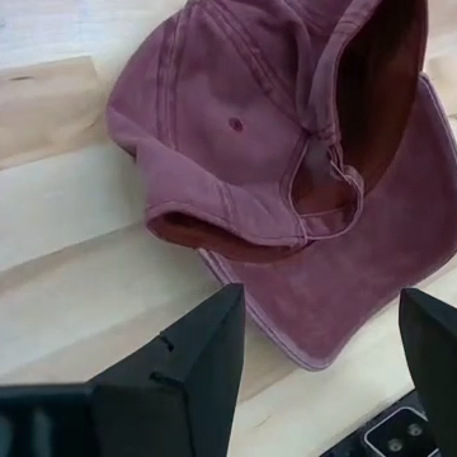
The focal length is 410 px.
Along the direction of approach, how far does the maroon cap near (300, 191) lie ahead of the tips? Approximately 15.8 cm.
